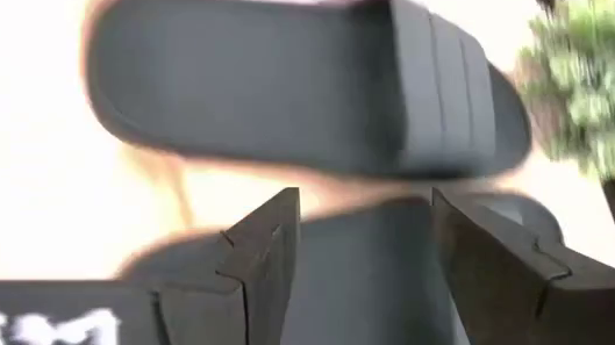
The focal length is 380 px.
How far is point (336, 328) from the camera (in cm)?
16.0
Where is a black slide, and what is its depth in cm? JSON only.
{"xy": [351, 87], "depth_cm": 18.5}
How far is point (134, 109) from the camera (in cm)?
14.6
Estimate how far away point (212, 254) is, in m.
0.065
